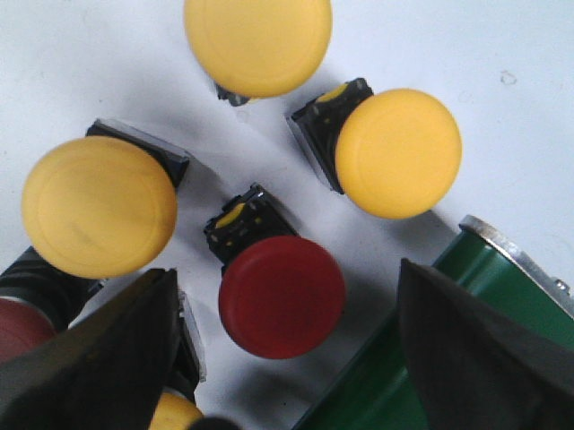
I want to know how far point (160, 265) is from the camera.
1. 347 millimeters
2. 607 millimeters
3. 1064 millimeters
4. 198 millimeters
4.
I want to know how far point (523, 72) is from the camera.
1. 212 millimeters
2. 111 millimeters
1.
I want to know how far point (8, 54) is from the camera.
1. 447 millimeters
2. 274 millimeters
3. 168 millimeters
3.
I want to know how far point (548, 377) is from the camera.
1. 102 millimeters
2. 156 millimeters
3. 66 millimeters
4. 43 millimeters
3.
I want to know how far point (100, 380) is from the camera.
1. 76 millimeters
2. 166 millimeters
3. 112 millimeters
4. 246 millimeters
1.
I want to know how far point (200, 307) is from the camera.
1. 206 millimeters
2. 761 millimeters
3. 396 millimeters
1.
